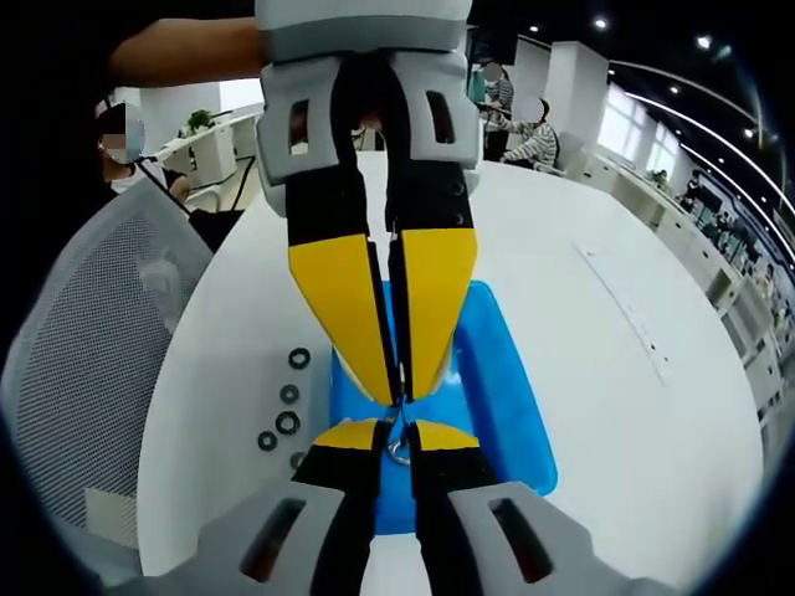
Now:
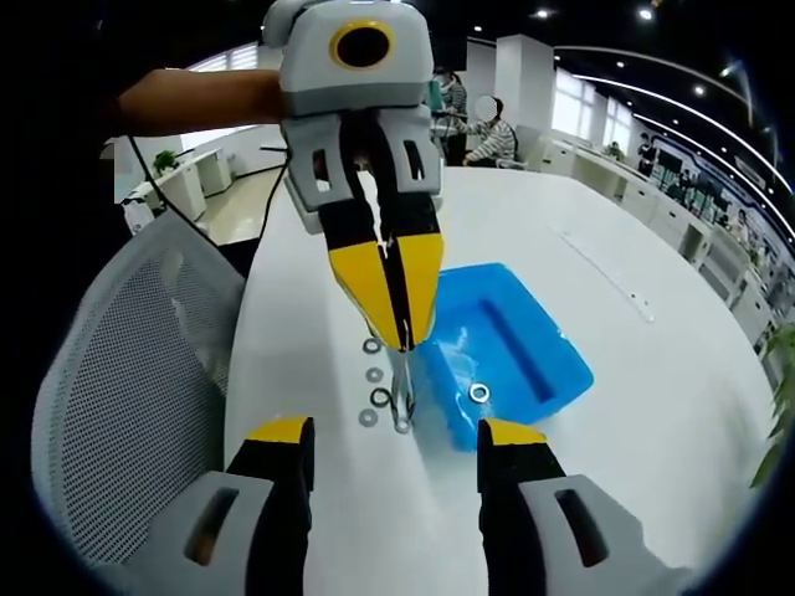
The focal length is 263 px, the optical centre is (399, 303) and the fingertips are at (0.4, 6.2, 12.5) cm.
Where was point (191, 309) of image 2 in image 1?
[154, 289]
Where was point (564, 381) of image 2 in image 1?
[524, 473]
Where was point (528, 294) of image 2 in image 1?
[508, 336]
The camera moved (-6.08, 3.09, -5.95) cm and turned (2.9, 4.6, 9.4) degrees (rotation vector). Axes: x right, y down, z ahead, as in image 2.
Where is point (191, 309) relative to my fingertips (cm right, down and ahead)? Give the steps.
In image 1: (154, 289)
Lens distortion: too large to triangulate
Depth ≈ 23.2 cm
Right of the camera ≈ -23.8 cm
Down from the camera ≈ 0.7 cm
Offset = (right, down, depth) - fingertips = (-23.8, 0.7, 23.2) - (0.4, 6.2, 12.5) = (-24.2, -5.5, 10.7) cm
Would the fingertips close on that exact spot? no
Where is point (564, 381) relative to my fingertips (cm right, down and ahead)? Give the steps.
In image 1: (524, 473)
Lens distortion: too large to triangulate
Depth ≈ 19.4 cm
Right of the camera ≈ 14.7 cm
Down from the camera ≈ 7.0 cm
Offset = (right, down, depth) - fingertips = (14.7, 7.0, 19.4) - (0.4, 6.2, 12.5) = (14.3, 0.8, 6.9) cm
Would the fingertips close on that exact spot? no
